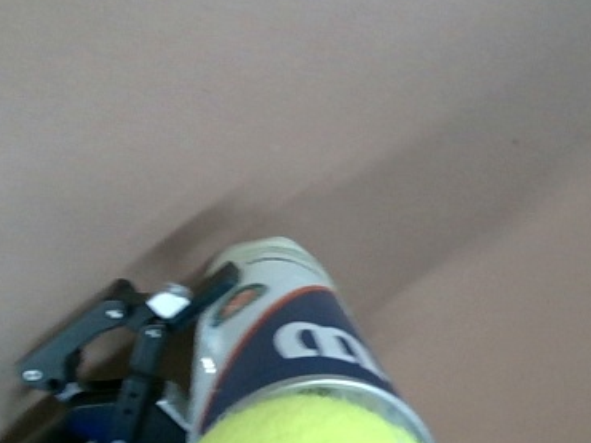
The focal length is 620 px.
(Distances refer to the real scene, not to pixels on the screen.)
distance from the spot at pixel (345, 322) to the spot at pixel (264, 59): 17 cm
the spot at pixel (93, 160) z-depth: 35 cm
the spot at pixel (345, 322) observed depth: 22 cm
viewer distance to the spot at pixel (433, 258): 38 cm
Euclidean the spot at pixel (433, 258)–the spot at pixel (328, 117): 11 cm
